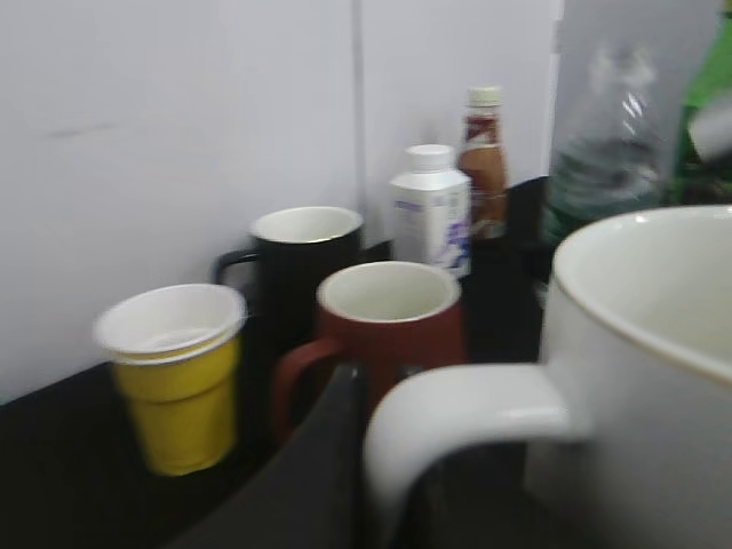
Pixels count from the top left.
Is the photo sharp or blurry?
Somewhat blurry
What's the z-distance of the white milk bottle at <431, 219> from the camera?
About 523 millimeters
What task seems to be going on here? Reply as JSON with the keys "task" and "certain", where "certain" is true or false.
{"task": "possibly handling or sorting cups and bottles on a dark surface", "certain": false}
Going by depth from the camera, is the point at <92, 166> the nearer one relative to the point at <215, 82>? Write 1 for yes and 0 for no.
1
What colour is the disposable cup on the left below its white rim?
Yellow
From the camera, how far is the brown drink bottle at <484, 160>?
About 635 millimeters
